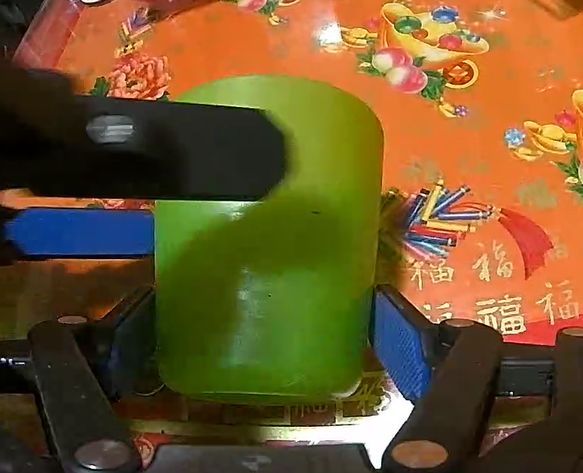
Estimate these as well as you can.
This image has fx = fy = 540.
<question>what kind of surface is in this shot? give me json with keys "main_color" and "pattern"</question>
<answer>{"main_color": "orange", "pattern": "flowers, fruit and gold chinese characters"}</answer>
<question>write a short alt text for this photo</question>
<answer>a robot gripper's view of a green cup-like object over a festive patterned surface.</answer>
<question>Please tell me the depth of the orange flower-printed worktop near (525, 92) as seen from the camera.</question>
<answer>The orange flower-printed worktop near (525, 92) sits about 200 mm away.</answer>
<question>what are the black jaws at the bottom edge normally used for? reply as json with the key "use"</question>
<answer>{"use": "gripping and picking things up"}</answer>
